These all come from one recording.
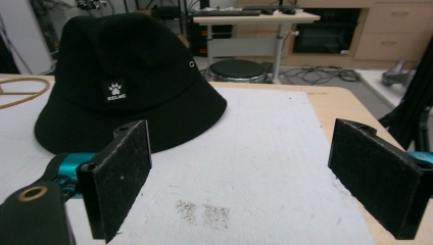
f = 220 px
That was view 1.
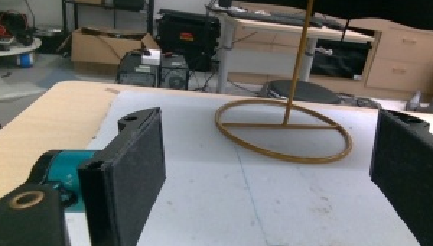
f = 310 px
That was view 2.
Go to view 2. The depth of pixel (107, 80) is 2.330 m.
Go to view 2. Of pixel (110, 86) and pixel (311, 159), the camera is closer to pixel (311, 159).
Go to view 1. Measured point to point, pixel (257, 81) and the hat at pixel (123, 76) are 0.979 m apart.
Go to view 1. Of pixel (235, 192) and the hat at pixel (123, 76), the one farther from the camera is the hat at pixel (123, 76).
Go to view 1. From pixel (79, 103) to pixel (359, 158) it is 0.320 m.
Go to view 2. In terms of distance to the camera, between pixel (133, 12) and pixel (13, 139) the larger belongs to pixel (133, 12).
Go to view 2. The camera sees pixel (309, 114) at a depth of 0.423 m.
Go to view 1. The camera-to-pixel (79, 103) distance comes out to 0.295 m.
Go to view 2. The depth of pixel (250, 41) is 2.407 m.
